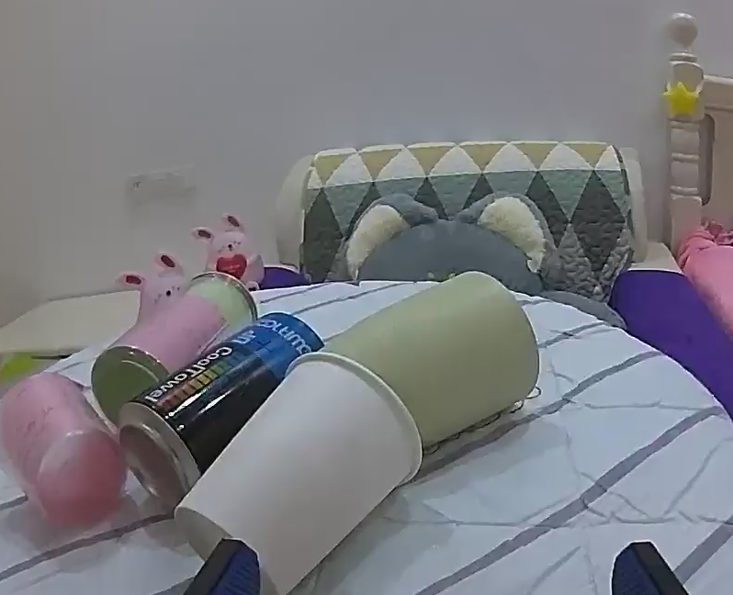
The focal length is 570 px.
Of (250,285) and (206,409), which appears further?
(250,285)

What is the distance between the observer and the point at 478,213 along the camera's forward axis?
1030 mm

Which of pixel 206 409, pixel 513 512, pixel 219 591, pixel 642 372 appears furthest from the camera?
pixel 642 372

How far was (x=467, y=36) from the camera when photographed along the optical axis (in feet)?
3.834

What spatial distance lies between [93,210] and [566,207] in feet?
4.481

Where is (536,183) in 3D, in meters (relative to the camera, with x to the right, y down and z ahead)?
(0.330, -0.235, 1.080)

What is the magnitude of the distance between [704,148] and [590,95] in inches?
10.98

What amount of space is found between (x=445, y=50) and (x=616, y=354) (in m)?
1.030

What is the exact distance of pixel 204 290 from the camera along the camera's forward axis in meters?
0.399

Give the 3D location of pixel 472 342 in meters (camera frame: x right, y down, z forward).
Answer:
(0.053, 0.022, 0.281)

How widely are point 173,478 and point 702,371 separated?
609mm

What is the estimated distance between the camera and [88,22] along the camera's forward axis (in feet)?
4.564

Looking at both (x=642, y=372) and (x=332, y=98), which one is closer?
(x=642, y=372)

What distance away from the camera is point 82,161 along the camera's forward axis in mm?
1572

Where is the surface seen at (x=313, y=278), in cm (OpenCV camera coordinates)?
(-11.1, -4.1, 119.8)

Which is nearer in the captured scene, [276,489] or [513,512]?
[276,489]

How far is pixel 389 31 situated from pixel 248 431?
1.200 meters

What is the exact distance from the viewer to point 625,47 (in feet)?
3.513

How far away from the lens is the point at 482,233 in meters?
1.000

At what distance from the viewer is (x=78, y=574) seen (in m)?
0.220

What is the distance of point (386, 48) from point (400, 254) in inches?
21.55

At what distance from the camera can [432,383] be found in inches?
10.48

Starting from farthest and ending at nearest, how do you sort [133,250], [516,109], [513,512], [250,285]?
[133,250], [516,109], [250,285], [513,512]
